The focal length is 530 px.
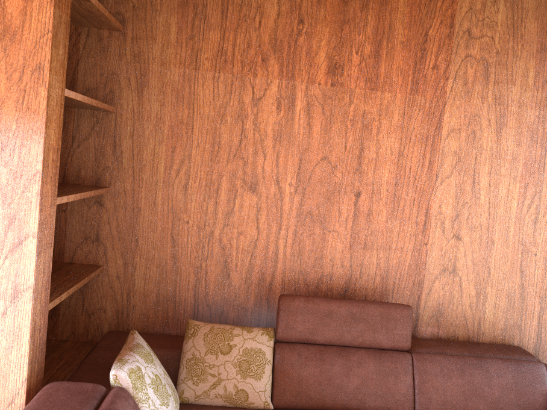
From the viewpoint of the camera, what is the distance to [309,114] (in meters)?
2.59

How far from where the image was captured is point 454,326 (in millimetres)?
2705

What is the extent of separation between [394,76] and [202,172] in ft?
3.43

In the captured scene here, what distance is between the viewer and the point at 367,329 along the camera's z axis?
8.00 feet

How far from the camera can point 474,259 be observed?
2.68 metres

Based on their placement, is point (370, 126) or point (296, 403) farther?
point (370, 126)

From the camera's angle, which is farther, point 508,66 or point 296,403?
point 508,66

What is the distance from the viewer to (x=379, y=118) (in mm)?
2600

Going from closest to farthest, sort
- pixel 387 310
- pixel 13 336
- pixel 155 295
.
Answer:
pixel 13 336 → pixel 387 310 → pixel 155 295

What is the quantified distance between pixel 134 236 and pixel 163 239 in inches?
5.4

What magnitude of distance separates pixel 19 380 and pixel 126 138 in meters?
1.19

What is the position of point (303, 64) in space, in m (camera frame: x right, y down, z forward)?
(0.14, -0.68, 2.56)

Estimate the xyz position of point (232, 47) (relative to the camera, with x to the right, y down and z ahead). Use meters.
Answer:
(-0.20, -0.75, 2.55)

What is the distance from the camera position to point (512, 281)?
8.85ft

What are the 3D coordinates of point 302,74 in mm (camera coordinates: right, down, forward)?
(138, -628, 2569)

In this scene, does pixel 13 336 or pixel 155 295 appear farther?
pixel 155 295

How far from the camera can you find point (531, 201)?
2.66 m

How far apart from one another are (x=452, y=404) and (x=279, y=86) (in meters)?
1.66

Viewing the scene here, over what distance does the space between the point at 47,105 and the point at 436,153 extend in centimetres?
178

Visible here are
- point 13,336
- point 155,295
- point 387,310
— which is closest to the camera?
point 13,336

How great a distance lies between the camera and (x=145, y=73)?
2.54 m

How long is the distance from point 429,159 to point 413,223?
1.07 ft

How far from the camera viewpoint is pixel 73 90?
2535 mm
